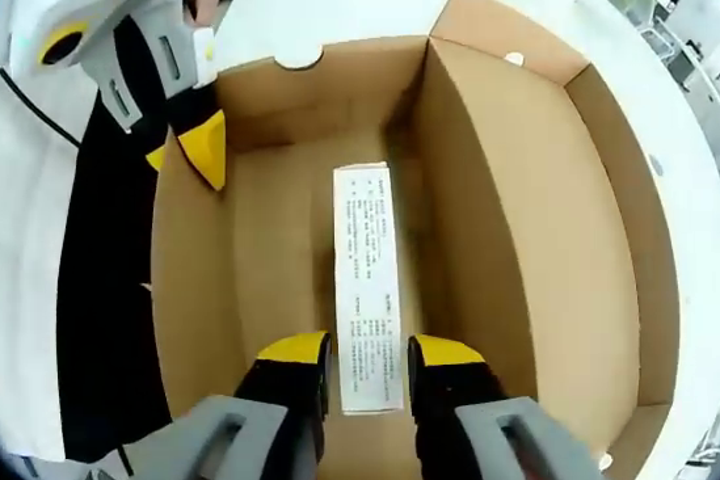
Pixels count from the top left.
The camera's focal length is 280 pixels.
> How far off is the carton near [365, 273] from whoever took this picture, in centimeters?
12.2 centimeters
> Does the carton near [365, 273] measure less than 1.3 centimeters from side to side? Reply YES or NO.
NO
